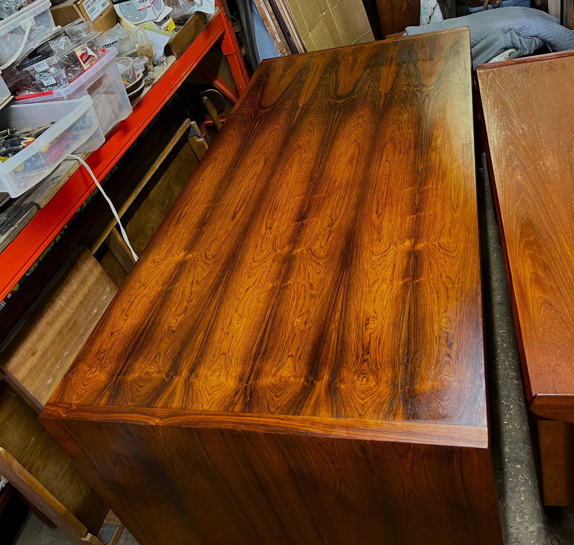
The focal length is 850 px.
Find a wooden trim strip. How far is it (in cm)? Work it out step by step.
Location: (281, 424)
Edges: (43, 410), (487, 438)
Size in pixels = sqrt((487 - 43)^2 + (438 - 410)^2) = 445 px
Actual size: about 74.0 cm
Distance = focal length * actual size / size in pixels = 850 * 74.0 / 445 = 141.3 cm
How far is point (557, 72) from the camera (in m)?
2.05
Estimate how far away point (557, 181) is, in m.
1.72
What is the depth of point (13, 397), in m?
1.80
